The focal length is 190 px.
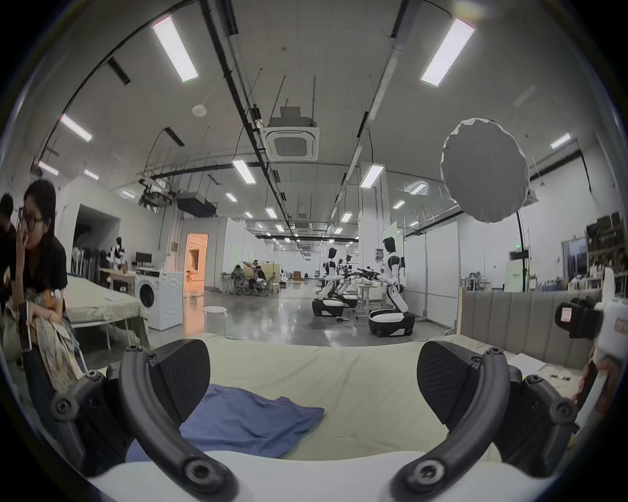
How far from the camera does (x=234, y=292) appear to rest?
7.073m

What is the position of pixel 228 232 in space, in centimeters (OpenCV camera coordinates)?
(-362.4, -81.7, 731.8)

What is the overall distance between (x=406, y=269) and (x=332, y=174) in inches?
208.81

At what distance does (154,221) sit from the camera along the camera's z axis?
5806mm

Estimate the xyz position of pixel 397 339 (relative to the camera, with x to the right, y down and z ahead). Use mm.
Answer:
(1221, 1288, 2357)

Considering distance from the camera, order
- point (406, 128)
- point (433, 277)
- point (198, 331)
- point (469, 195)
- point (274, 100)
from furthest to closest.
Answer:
point (406, 128)
point (274, 100)
point (433, 277)
point (198, 331)
point (469, 195)

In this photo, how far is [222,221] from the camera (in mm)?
7194

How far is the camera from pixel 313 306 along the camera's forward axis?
4.070 m

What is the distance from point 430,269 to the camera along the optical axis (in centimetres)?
321.3

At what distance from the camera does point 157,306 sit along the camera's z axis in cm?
186.2

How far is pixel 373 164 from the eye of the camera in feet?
13.030

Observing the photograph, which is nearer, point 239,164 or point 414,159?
point 239,164

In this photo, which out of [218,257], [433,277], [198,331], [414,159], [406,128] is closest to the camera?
[198,331]

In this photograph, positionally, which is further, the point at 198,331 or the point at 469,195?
the point at 198,331

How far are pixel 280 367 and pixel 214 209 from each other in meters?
7.911

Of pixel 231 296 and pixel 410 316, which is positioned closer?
pixel 410 316

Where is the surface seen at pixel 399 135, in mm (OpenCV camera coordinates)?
(2748, -3784, 4841)

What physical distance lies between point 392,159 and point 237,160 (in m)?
5.644

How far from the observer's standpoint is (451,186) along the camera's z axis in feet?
4.216

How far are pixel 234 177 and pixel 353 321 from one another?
26.305 feet

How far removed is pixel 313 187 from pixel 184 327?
8.096 metres

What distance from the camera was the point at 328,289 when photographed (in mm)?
4177

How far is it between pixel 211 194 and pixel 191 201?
253.5 cm
